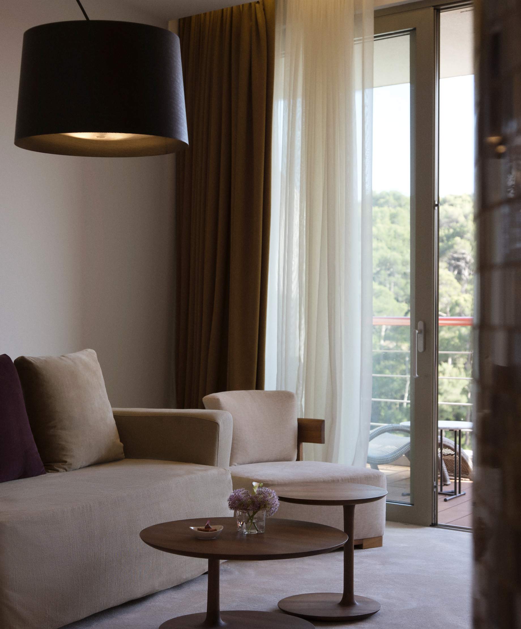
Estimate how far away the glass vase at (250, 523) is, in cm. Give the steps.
Opposite edges: (236, 521), (265, 521)
Physical size ≈ 9.5 cm
Size in the image = 265 - 236 = 29 px
Focal length ≈ 690 px
Depth = focal length · physical size / size in the image = 690 · 9.5 / 29 = 226.0 cm
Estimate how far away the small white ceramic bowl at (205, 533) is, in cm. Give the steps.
Opposite edges: (190, 529), (223, 527)
Physical size ≈ 10.4 cm
Size in the image = √((223 - 190)² + (529 - 527)²) = 33 px
Depth = focal length · physical size / size in the image = 690 · 10.4 / 33 = 217.5 cm
